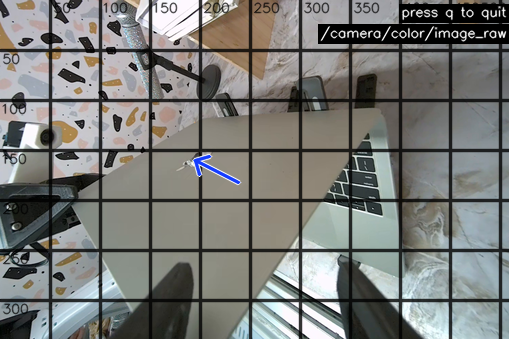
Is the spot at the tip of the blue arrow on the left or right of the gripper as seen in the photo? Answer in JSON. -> {"estimate": "left"}
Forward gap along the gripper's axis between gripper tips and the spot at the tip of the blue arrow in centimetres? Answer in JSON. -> {"estimate_cm": 15.1}
